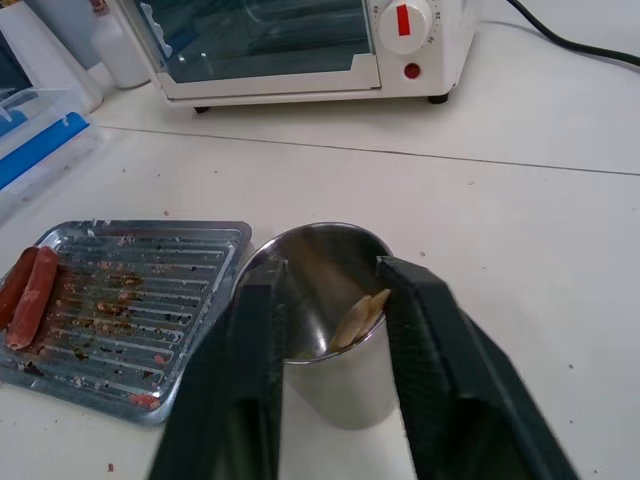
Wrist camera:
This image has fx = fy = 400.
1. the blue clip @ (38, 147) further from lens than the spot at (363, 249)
yes
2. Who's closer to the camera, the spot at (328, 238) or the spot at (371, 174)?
the spot at (328, 238)
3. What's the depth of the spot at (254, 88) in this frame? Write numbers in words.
thirty-eight centimetres
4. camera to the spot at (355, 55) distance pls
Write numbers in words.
thirty-two centimetres
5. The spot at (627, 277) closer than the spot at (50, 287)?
yes
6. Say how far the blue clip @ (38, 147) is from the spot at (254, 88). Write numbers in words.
twenty-five centimetres
